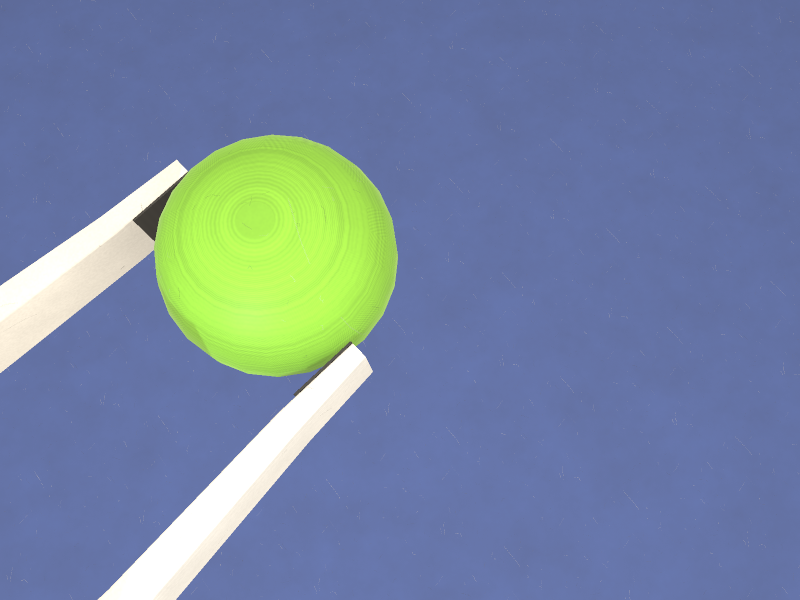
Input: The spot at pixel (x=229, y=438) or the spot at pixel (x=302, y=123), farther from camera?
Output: the spot at pixel (x=302, y=123)
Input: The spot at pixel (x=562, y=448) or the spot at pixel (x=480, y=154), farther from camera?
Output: the spot at pixel (x=480, y=154)
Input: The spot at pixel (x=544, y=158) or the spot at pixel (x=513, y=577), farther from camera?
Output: the spot at pixel (x=544, y=158)
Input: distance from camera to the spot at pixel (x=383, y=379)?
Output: 112.6 centimetres
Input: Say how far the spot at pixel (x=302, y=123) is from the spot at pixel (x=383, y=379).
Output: 40.5 centimetres
